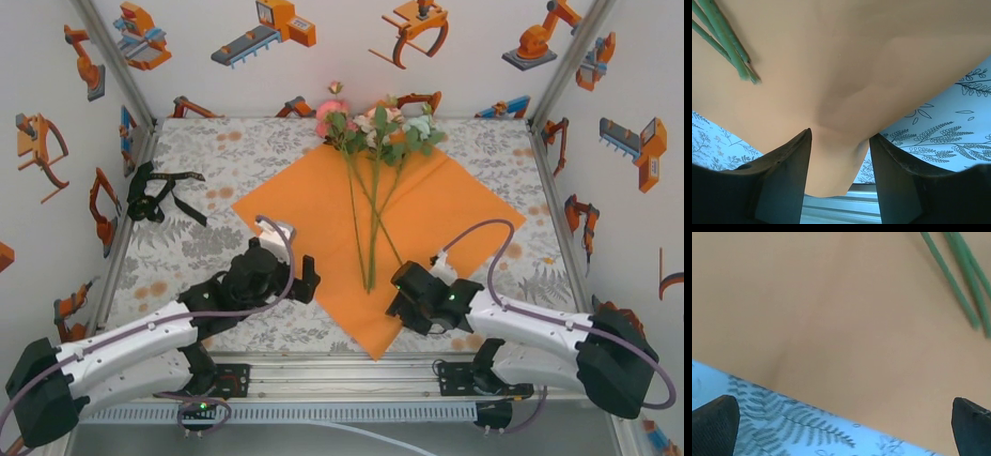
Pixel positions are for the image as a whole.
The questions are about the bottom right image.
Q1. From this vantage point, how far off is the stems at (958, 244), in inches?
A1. Roughly 11.6 inches from the viewpoint.

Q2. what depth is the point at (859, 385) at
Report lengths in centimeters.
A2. 26.0 centimeters, roughly.

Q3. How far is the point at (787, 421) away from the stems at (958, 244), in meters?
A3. I'd say 0.200 meters.

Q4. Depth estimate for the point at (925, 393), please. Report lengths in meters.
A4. About 0.267 meters.

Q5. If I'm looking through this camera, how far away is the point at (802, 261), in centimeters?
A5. 27.3 centimeters from the camera.

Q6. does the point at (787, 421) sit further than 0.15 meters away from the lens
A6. Yes

